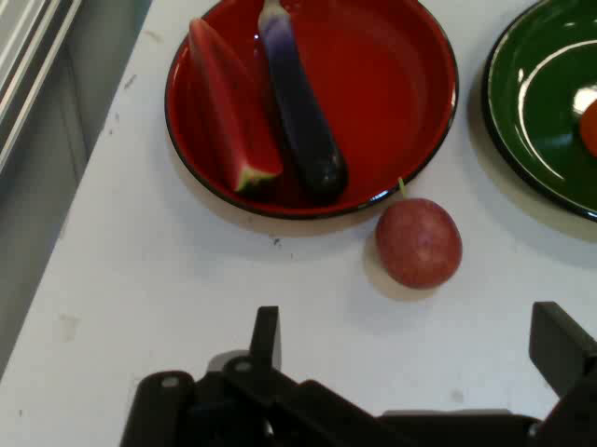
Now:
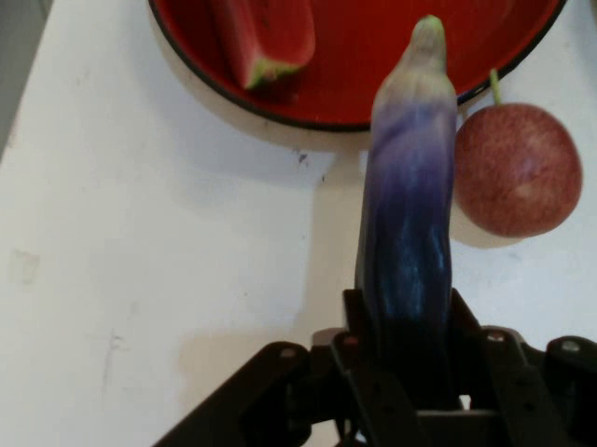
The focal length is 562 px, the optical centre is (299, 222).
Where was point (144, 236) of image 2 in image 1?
[159, 300]
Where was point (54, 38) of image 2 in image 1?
[98, 162]
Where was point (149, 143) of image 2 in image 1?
[165, 234]
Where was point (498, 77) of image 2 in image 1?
[404, 183]
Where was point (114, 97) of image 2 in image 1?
[140, 202]
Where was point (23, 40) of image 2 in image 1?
[54, 168]
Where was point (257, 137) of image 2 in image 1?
[244, 227]
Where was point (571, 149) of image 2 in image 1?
[451, 226]
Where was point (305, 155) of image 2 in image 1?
[278, 239]
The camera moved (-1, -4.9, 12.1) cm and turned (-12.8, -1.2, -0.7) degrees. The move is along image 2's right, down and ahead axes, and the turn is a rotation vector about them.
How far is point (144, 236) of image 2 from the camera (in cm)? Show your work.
Match in image 1: (159, 300)
Lens distortion: small
Without the rotation = (159, 300) rotated by (12.8, 1.2, 0.7) degrees = (172, 172)
Disparity in y = 172 − 236 = -64 px
Pixels from centre = 172 − 222 = -50 px
Depth = (focal length × move down − pixels from centre × move ahead) ÷ disparity = (562 × (-4.9) − (-50) × 12.1) ÷ (-64) = (-2753.8 − (-605)) ÷ (-64) = -2148.8 ÷ (-64) = 33.6 cm
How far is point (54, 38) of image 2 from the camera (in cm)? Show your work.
Match in image 1: (98, 162)
Lens distortion: small
Without the rotation = (98, 162) rotated by (12.8, 1.2, 0.7) degrees = (103, 28)
Disparity in x = 103 − 54 = 49 px
Pixels from centre = 103 − 299 = -196 px
Depth = (focal length × move right − pixels from centre × move ahead) ÷ disparity = (562 × (-1) − (-196) × 12.1) ÷ 49 = (-562 − (-2371.6)) ÷ 49 = 1809.6 ÷ 49 = 36.9 cm
